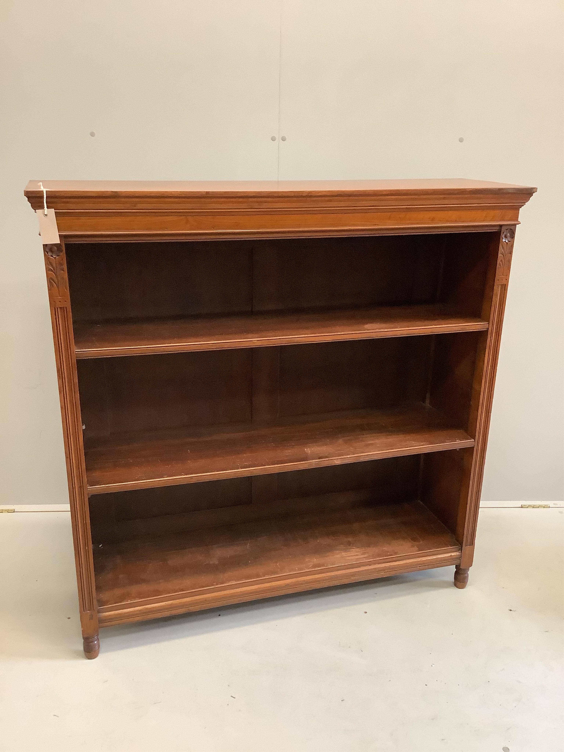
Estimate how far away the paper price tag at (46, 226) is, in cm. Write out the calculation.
Edges: (47, 209), (53, 243)
Real size ≈ 8.5 cm
Size in pixels = √((53 − 47)² + (243 − 209)²) = 35 px
Focal length ≈ 610 px
Depth = focal length × real size ÷ size in pixels = 610 × 8.5 ÷ 35 = 148.1 cm
